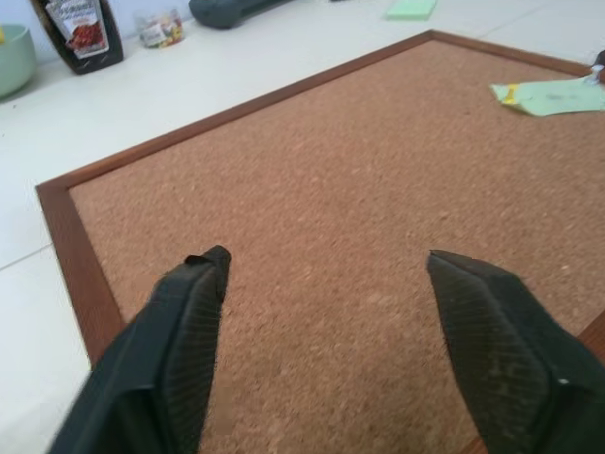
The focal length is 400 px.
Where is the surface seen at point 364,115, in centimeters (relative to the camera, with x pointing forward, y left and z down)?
(29.0, -4.6, -8.2)

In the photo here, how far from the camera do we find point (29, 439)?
0.147 metres

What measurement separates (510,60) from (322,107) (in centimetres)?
17.3

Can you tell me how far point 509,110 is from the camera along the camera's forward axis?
0.274 meters

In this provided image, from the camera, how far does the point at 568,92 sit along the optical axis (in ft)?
0.928

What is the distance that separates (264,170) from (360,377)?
0.148 meters

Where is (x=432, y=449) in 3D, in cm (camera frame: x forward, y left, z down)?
(12.3, -4.1, 7.1)

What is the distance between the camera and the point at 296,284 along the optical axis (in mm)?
179

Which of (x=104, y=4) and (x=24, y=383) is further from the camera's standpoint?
(x=104, y=4)

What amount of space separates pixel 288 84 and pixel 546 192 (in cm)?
24.8

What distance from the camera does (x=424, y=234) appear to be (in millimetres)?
194

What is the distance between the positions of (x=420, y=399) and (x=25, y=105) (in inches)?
18.66

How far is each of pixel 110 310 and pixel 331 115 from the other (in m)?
0.202

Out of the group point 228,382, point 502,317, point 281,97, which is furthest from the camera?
point 281,97

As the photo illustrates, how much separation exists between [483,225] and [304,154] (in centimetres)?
11.9

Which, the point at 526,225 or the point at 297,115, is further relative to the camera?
the point at 297,115

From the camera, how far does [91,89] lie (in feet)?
1.385

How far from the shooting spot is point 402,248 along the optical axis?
0.619 ft

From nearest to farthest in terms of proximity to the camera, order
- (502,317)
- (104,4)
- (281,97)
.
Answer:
1. (502,317)
2. (281,97)
3. (104,4)

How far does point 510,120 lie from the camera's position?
10.40 inches

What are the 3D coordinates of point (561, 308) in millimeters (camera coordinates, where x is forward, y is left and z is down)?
(156, -103, 32)

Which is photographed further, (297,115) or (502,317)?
(297,115)

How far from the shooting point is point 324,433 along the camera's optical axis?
0.130 m
